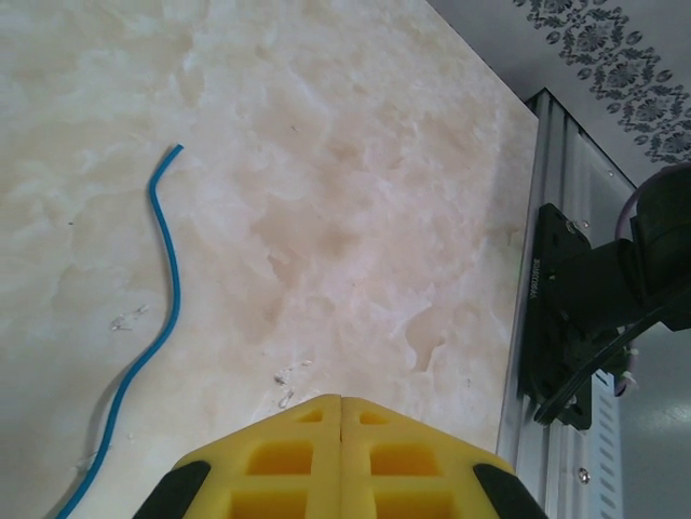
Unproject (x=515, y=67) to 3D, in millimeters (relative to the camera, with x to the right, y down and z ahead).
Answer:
(222, -244, 526)

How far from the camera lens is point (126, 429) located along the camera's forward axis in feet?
0.516

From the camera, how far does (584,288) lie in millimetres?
311

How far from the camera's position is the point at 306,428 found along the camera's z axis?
75 mm

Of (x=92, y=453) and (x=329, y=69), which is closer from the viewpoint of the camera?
(x=92, y=453)

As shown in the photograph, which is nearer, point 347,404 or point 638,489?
point 347,404

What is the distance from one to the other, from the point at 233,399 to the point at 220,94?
0.548 feet

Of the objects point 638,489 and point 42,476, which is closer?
point 42,476

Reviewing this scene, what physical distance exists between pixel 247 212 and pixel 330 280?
0.058 metres

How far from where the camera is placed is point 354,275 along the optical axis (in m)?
0.246

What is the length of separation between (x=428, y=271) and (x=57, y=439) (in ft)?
0.706

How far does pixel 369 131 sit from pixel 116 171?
175 millimetres

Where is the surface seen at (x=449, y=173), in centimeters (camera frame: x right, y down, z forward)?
(8.9, -7.2, 34.1)

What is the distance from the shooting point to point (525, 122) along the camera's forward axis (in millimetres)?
459

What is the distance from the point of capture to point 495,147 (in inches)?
15.72

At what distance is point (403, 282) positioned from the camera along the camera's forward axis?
0.870 feet

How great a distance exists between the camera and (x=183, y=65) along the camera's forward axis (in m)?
0.234
